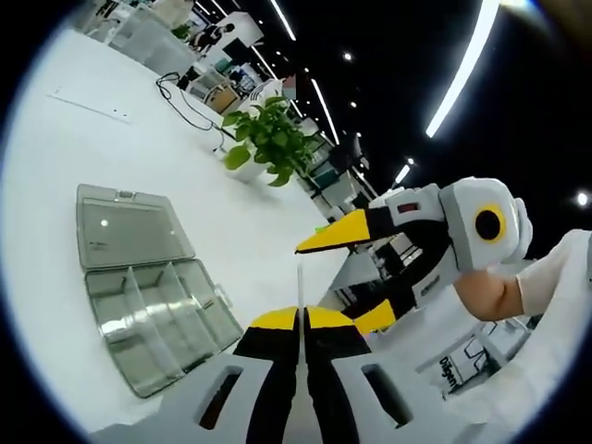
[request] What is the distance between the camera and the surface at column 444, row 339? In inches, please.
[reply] 49.8 in.
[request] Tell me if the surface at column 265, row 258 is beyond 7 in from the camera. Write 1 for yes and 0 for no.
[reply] 1
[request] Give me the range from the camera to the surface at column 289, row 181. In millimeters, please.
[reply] 1512 mm.
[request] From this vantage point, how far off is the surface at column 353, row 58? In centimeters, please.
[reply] 262.6 cm.
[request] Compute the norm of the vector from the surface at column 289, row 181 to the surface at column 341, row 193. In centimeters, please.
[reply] 414.7 cm.
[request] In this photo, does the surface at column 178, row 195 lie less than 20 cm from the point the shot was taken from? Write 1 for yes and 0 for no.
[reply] 0
